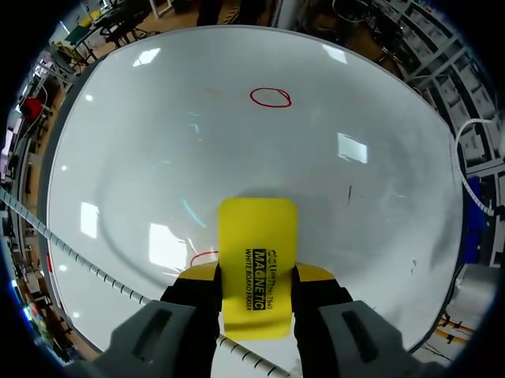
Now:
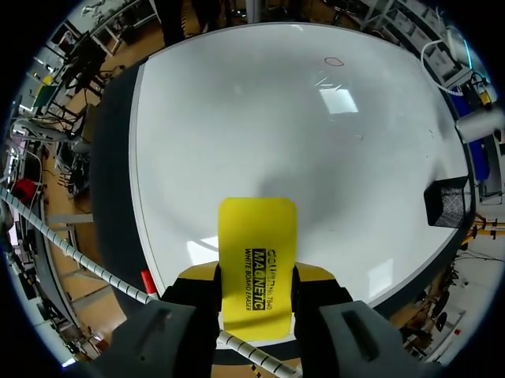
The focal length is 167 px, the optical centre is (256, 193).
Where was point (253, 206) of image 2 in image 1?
moved
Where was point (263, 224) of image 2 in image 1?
moved
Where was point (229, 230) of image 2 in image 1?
moved
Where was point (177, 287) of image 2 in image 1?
on the gripper
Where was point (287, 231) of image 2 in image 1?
moved
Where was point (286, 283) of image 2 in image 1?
moved
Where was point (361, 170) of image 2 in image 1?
hidden
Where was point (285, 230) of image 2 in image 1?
moved
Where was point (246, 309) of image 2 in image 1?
moved
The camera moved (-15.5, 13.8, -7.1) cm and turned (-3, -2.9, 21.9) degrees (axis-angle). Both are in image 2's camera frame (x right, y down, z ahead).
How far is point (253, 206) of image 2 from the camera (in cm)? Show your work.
In image 1: it moved, so can't triangulate
Depth: about 9.8 cm
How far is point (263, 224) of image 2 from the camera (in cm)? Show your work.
In image 1: it moved, so can't triangulate
Depth: about 9.7 cm
